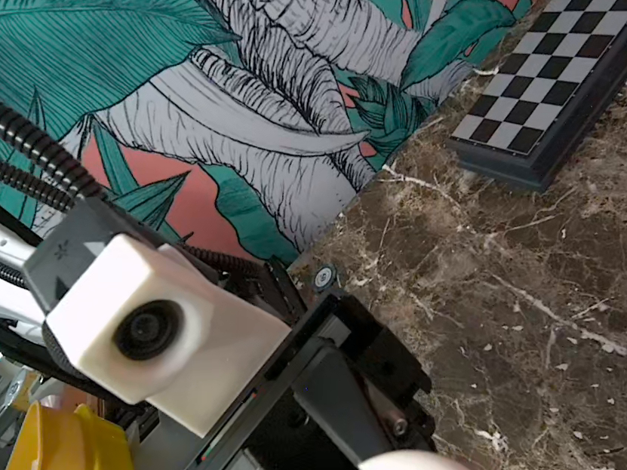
Of the spot at (522,363) and the spot at (123,220), the shallower in depth is the spot at (123,220).
From the viewpoint of this photo, the spot at (626,118) is 497 mm away.
The image puts the spot at (382,77) at a depth of 712 mm.
In this image, the depth of the spot at (237,124) is roughly 671 mm.
Seen from the camera, the spot at (594,47) lies at a depth of 523 mm.
Looking through the camera, the spot at (473,110) is about 591 mm away.
